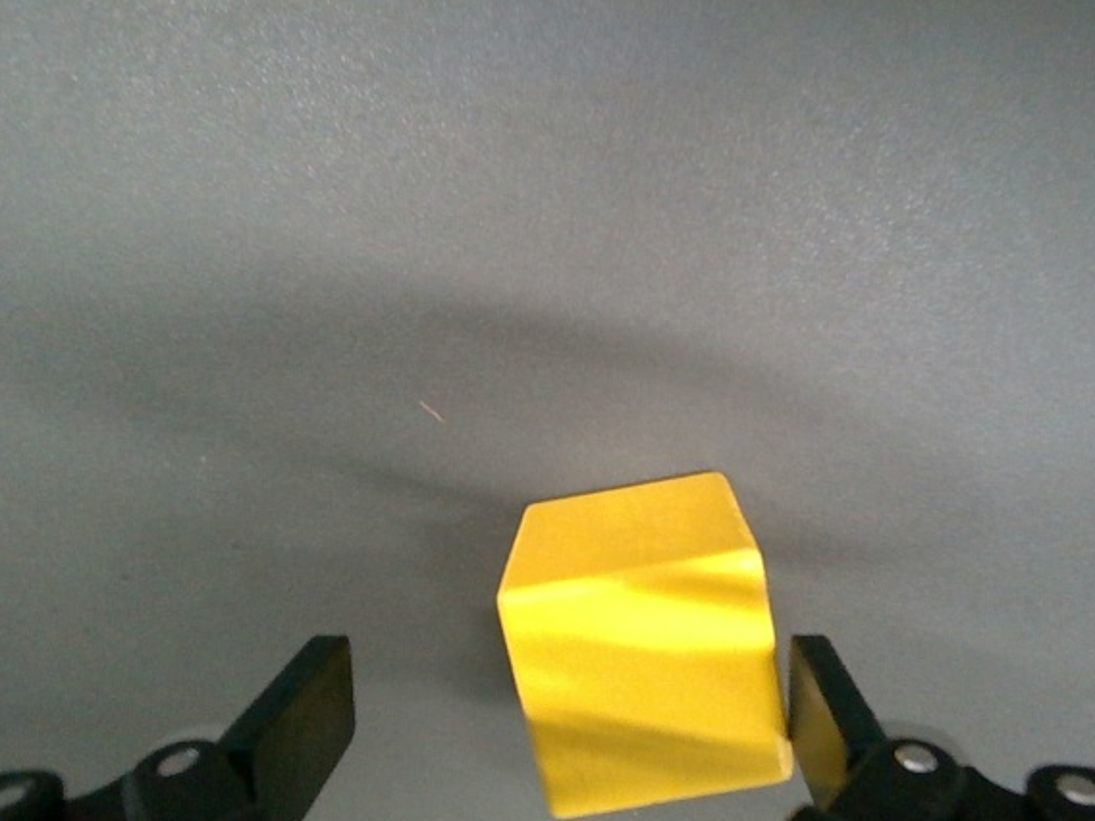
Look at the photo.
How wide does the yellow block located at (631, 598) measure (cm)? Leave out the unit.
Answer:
4.7
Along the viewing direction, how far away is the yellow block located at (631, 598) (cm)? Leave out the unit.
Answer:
13.2
